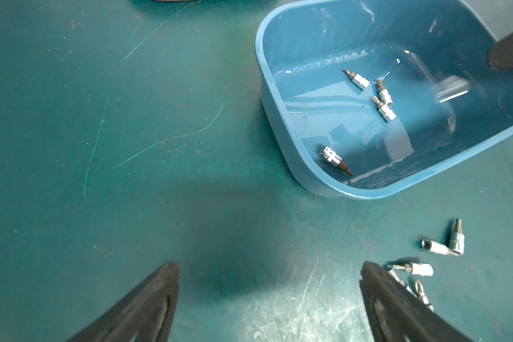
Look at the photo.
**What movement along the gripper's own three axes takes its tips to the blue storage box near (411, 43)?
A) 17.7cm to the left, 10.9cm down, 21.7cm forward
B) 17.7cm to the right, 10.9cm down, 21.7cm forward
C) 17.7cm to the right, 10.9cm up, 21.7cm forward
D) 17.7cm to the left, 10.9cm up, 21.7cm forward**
C

